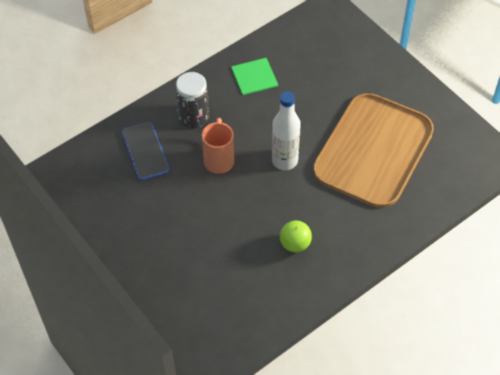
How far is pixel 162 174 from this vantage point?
230.1 centimetres

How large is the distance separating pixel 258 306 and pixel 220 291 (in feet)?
0.29

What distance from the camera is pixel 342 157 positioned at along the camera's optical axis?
2.32 meters

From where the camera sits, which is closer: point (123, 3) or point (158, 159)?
point (158, 159)

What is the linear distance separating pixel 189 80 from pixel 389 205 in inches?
20.91

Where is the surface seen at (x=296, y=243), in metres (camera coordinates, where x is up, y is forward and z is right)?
(-0.119, 2.145, 0.099)

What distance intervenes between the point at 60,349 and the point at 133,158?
2.739 feet

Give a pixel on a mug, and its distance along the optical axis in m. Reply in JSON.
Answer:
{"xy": [218, 147], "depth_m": 2.220}

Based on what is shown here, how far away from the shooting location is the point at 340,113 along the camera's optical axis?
2.40 metres

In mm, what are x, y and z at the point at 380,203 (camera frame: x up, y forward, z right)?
(-36, 2243, 291)

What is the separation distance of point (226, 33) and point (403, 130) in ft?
4.77

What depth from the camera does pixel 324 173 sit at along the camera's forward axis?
230.0 cm

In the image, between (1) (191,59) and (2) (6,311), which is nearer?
(2) (6,311)

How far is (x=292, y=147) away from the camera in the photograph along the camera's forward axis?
2.24 meters

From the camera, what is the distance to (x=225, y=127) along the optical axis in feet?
7.42

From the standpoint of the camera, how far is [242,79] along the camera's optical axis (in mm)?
2451

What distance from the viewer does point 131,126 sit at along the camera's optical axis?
2.37 metres

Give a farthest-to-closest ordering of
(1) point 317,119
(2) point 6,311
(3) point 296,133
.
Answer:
(2) point 6,311 > (1) point 317,119 > (3) point 296,133

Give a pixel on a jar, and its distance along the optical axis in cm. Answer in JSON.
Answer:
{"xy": [192, 100], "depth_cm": 228.2}
